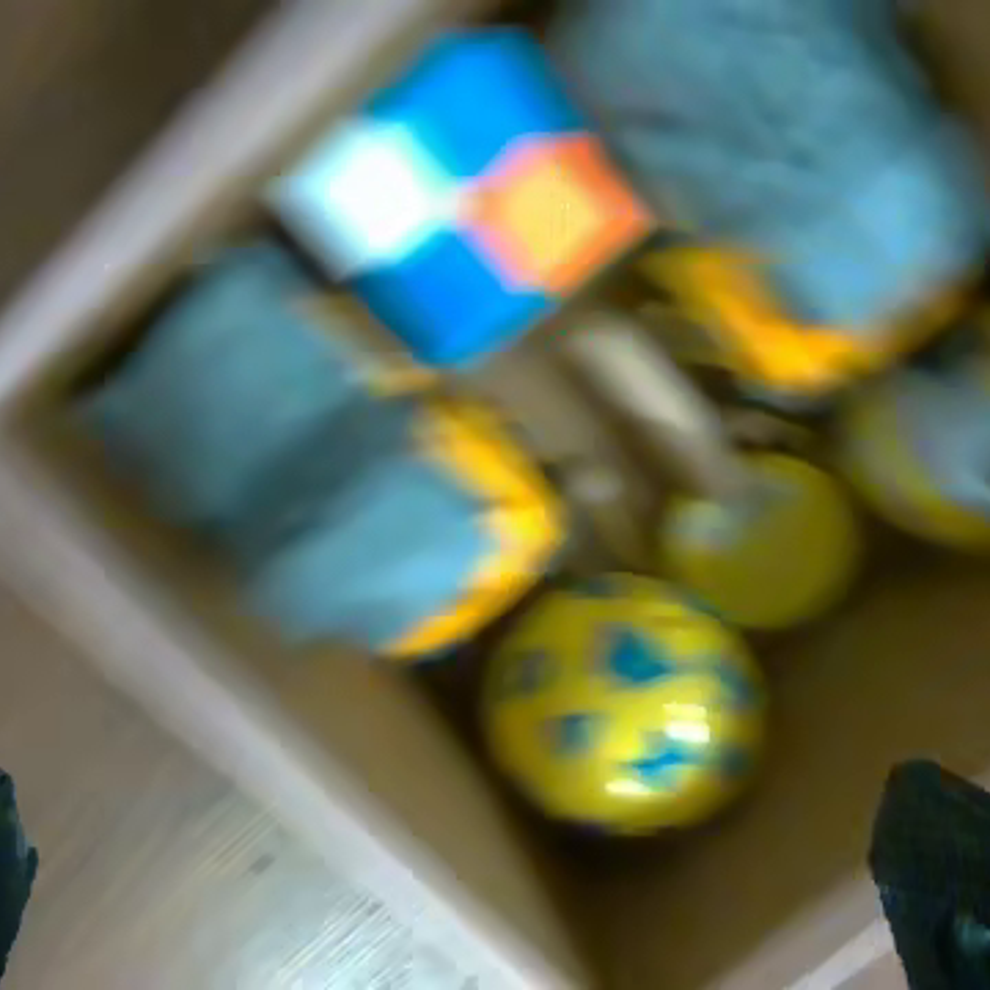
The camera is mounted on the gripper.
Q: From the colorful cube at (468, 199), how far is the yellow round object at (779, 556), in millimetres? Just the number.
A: 132
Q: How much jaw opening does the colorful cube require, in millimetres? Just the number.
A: 56
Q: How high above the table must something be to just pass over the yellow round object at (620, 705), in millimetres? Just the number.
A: 68
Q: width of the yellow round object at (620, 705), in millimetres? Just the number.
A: 62
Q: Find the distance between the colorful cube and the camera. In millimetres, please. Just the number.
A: 181
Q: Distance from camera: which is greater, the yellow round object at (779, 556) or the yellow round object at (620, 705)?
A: yellow round object at (779, 556)
